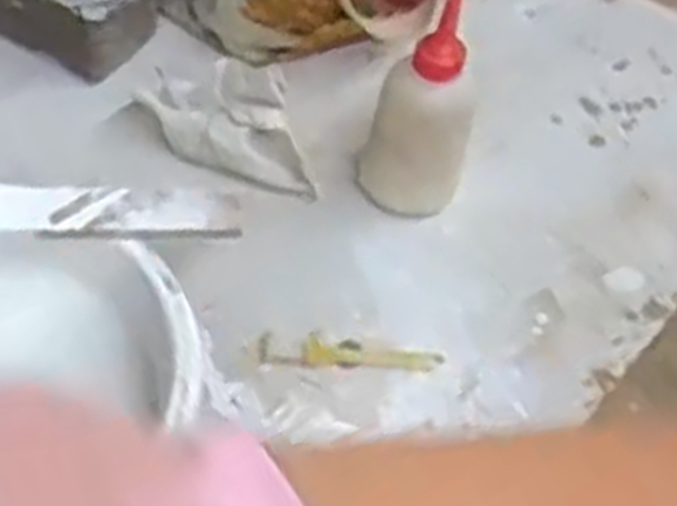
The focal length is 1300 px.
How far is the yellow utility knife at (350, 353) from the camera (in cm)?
73.5
